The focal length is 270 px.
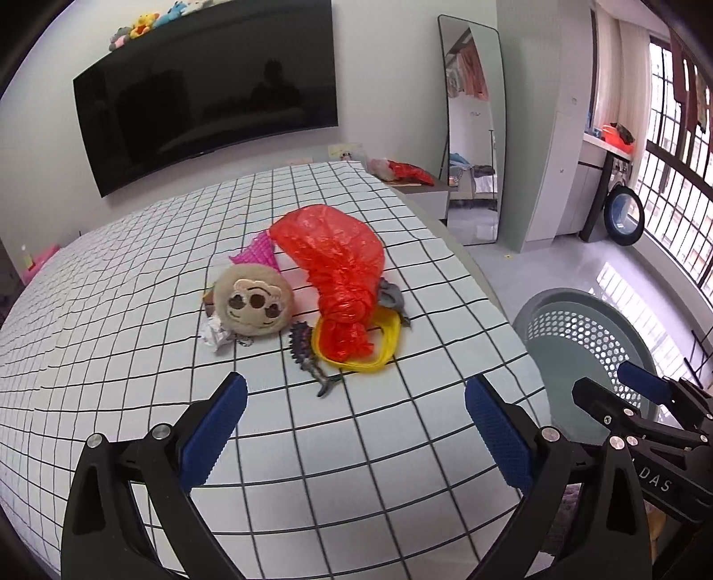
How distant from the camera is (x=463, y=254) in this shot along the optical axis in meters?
0.338

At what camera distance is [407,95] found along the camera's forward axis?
3.827ft

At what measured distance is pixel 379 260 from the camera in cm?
25.3

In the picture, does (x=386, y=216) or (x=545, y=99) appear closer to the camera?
(x=386, y=216)

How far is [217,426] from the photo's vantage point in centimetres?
7.8

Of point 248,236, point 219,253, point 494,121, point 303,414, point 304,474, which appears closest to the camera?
point 304,474

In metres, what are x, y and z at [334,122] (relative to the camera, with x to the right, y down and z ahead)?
(-0.112, -0.889, 1.178)

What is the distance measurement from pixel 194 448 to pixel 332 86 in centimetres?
145.5

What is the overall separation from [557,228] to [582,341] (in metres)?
1.681

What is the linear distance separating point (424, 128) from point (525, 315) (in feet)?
4.739

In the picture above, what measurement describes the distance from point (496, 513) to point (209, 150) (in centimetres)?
155.3

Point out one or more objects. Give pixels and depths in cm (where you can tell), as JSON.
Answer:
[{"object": "wall TV", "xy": [205, 98], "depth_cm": 88.6}, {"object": "grey scrap", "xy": [390, 297], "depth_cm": 23.8}, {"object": "basket", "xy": [579, 321], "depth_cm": 33.0}, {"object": "crumpled silver wrapper", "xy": [214, 335], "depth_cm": 22.4}, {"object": "small toy dinosaur", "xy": [308, 357], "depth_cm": 21.9}, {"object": "standing mirror", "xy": [473, 156]}]

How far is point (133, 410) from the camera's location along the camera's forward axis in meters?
0.185

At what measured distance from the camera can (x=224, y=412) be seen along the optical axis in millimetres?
85

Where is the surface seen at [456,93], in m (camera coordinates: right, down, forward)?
(0.535, -1.099, 1.085)

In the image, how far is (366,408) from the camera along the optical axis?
19.8cm

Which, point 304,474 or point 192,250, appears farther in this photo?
point 192,250

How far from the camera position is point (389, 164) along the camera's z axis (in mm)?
1363
